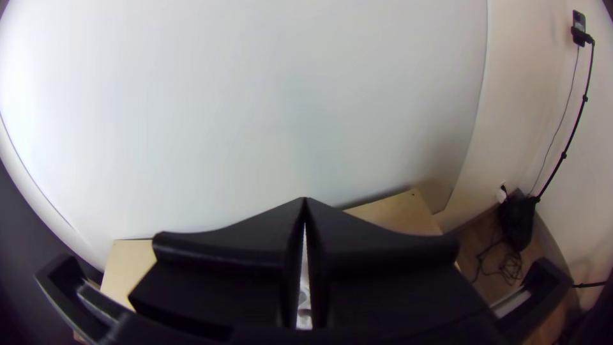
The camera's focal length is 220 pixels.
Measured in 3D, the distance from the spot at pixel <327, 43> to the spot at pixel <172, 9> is 29.5 cm.
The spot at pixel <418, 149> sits 57.8 cm from the camera.
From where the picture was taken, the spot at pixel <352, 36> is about 37.1 cm away.
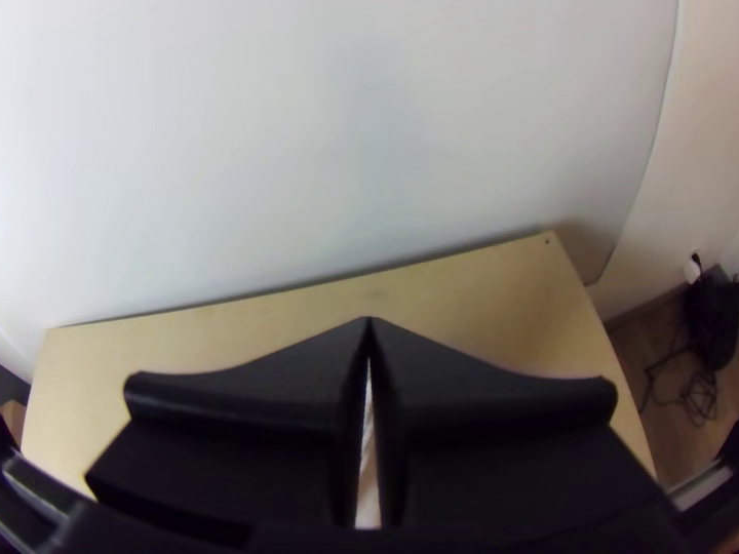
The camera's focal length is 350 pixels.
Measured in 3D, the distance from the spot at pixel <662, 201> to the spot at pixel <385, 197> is 69.4 cm.
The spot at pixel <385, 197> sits 50.1 cm from the camera.
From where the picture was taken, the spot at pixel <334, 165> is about 44.4 cm away.
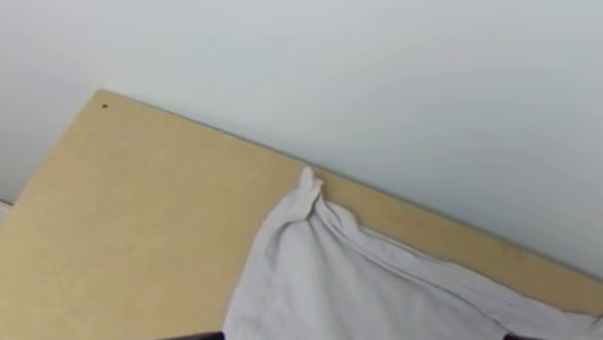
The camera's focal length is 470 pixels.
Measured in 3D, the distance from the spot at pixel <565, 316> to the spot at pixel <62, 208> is 64.4 cm.
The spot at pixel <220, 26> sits 48.0 cm from the camera.
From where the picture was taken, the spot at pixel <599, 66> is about 42.9 cm away.
